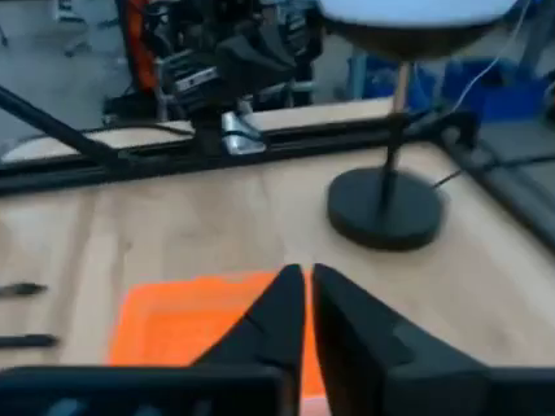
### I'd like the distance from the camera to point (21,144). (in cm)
Roughly 74.9 centimetres from the viewpoint.

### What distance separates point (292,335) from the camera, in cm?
About 6.7 centimetres from the camera.

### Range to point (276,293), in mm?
85 millimetres, roughly.

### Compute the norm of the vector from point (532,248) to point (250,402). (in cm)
The distance is about 56.0 centimetres.

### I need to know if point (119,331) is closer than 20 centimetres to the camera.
nope

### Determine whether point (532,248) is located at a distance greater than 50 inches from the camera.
nope

